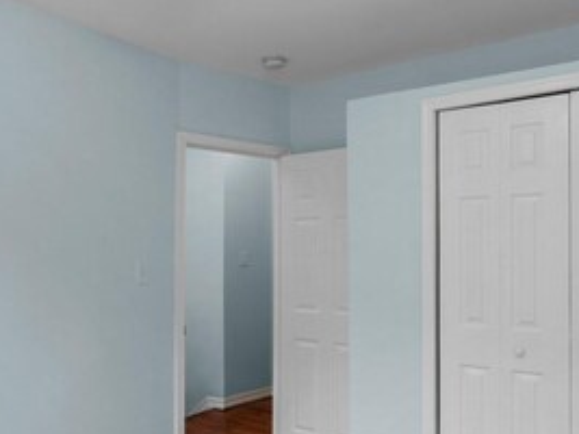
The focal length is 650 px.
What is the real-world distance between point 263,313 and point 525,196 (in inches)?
139

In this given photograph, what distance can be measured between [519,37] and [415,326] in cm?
174

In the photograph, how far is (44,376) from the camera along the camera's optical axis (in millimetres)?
3087

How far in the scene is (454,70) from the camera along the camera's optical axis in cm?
394

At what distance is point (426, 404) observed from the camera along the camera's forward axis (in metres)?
3.06

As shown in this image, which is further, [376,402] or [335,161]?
[335,161]

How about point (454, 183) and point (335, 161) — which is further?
point (335, 161)

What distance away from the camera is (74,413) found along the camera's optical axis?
126 inches

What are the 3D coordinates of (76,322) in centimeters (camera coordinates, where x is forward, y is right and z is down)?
(325, -106, 53)

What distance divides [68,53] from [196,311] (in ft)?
9.95

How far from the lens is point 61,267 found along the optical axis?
3197 millimetres

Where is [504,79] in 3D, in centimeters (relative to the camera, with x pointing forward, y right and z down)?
(293, 95, -60)

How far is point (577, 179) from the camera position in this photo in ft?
8.98

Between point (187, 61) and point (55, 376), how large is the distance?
1948mm

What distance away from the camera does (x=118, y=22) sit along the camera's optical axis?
10.9 ft

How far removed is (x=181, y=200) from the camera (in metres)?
3.84

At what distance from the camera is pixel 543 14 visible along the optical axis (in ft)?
10.9

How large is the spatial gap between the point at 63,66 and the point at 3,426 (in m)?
1.73

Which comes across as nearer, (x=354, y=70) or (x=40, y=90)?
(x=40, y=90)

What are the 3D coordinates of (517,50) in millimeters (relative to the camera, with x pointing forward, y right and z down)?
(3698, 1270, -918)

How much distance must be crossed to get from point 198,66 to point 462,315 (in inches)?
85.6
